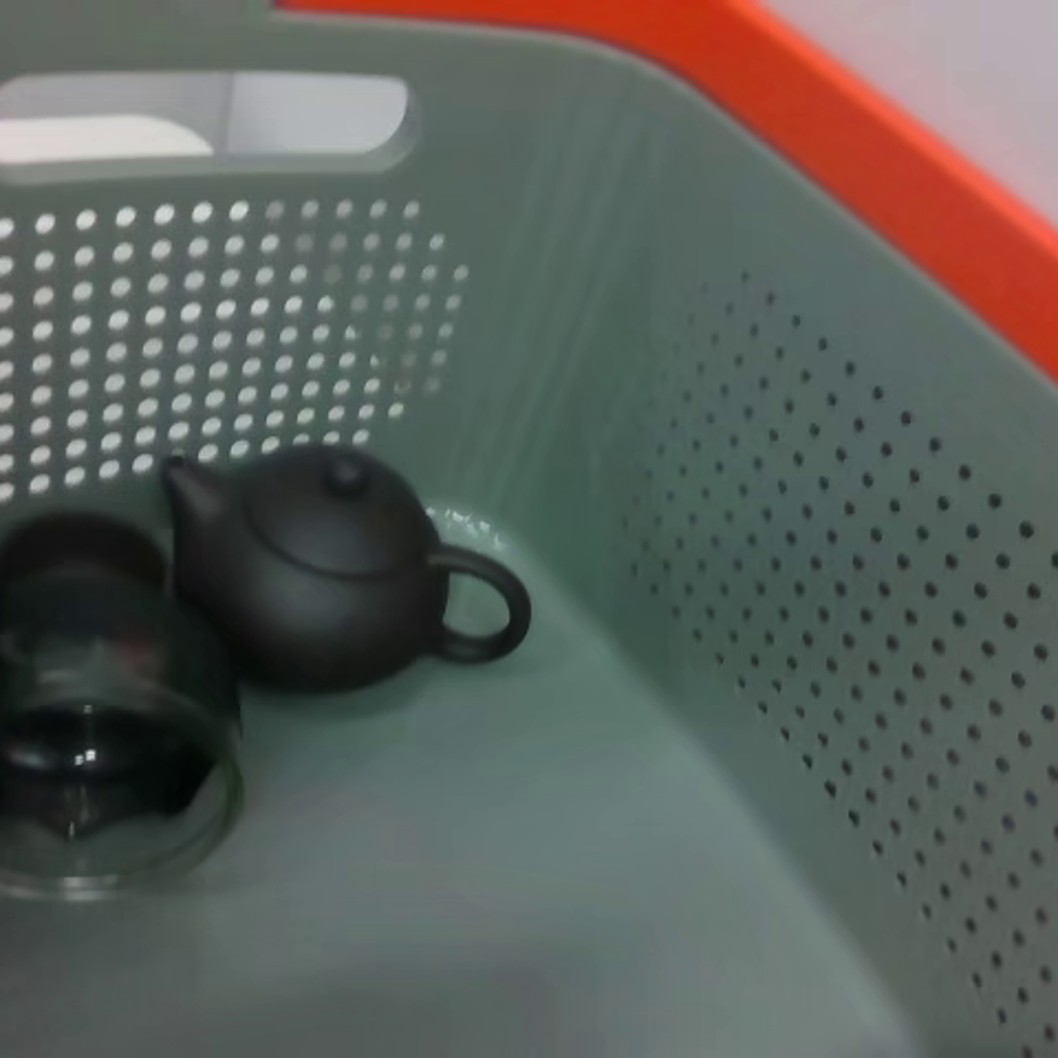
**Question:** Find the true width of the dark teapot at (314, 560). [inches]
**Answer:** Around 3.5 in, I'd say.

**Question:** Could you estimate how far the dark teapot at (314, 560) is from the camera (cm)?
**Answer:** 37.0 cm from the camera.

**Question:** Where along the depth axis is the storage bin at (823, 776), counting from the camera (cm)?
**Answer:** The depth is 37.8 cm.

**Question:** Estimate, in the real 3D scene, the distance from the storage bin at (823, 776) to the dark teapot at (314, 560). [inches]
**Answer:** They're about 6.1 in apart.

